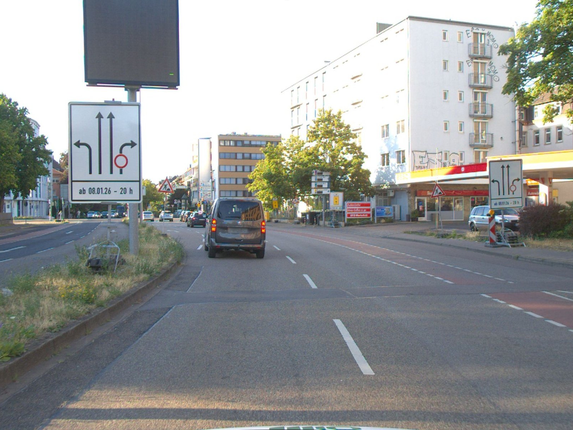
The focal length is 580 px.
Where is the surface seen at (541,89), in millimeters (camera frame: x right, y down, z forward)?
(8977, -4200, 20379)

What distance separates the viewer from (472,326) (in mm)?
7909

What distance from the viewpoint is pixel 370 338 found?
23.0 ft

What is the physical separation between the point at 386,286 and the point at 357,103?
177 feet

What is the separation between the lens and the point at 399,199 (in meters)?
56.2

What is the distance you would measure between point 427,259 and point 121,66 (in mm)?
10814

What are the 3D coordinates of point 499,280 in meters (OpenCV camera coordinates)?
(4.77, 1.41, 13.02)

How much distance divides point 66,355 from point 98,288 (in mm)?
2712

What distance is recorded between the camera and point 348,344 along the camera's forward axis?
671cm

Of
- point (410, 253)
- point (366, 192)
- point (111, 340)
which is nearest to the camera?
point (111, 340)

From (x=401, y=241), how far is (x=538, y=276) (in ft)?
46.0

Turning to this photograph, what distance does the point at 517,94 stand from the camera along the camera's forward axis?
19.4 m

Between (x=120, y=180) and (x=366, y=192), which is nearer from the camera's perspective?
(x=120, y=180)

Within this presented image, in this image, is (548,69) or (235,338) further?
(548,69)

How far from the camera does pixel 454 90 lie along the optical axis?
5597cm

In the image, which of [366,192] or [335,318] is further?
[366,192]

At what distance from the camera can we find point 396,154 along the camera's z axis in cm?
5676

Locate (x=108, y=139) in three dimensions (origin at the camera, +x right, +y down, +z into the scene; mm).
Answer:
(-3737, -1512, 12106)

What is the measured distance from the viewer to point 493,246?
2250 centimetres

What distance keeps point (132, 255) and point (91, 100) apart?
4550 mm

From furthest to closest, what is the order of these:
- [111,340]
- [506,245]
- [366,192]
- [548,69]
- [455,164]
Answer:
[366,192] > [455,164] > [506,245] > [548,69] > [111,340]

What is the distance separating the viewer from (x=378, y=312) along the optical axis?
899 centimetres

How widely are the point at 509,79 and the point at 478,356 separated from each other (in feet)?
49.2
